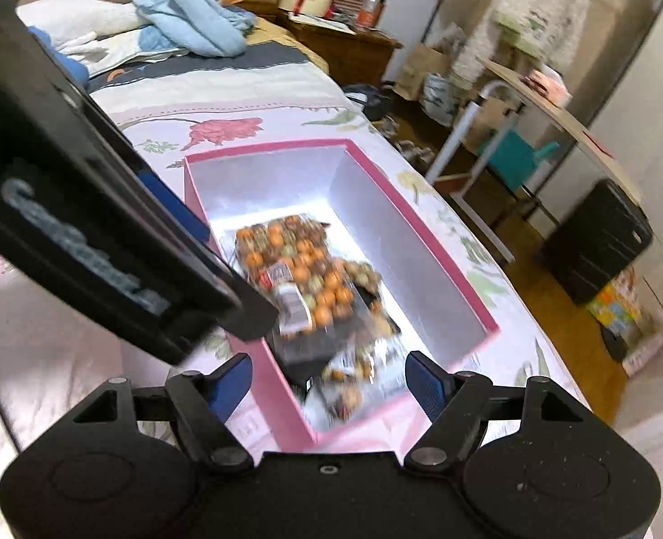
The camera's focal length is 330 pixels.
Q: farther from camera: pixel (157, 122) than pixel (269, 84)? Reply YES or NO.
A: NO
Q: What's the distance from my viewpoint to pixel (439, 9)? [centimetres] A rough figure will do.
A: 134 centimetres
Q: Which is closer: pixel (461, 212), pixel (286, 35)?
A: pixel (286, 35)
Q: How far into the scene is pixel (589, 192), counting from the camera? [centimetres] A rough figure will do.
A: 109 centimetres
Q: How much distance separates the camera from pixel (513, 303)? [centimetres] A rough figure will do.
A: 49 centimetres
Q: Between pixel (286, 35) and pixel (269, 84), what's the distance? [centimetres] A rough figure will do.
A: 37 centimetres
